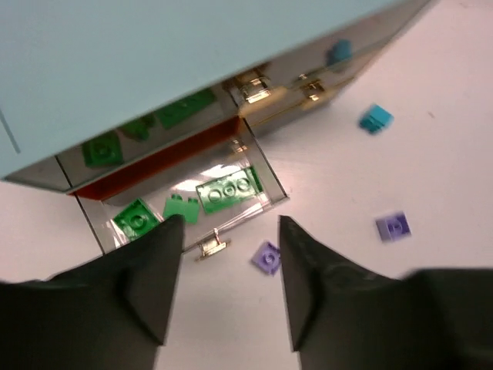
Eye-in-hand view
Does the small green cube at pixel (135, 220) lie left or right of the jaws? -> Left.
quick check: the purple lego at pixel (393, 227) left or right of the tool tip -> Right.
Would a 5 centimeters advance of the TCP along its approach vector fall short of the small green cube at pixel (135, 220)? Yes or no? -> Yes.
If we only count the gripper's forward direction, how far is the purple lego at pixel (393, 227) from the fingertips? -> Approx. 13.6 centimeters.
